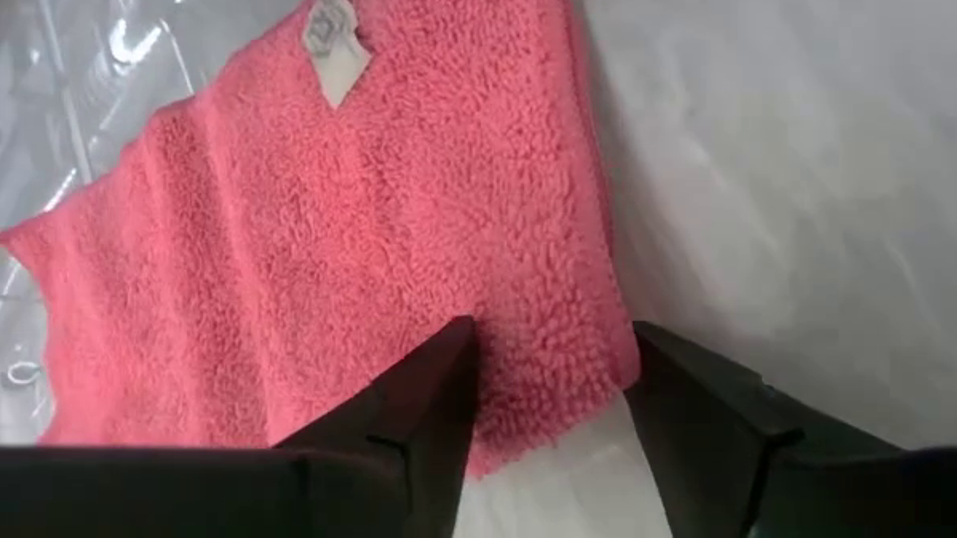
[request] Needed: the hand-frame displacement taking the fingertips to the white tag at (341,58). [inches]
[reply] left by 2, up by 2, forward by 2
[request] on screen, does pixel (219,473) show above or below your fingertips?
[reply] Below.
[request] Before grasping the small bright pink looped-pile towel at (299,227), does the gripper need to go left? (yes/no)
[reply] Yes.
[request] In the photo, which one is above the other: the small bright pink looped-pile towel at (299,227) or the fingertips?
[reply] The small bright pink looped-pile towel at (299,227).
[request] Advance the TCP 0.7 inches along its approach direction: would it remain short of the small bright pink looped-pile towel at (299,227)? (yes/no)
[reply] Yes.
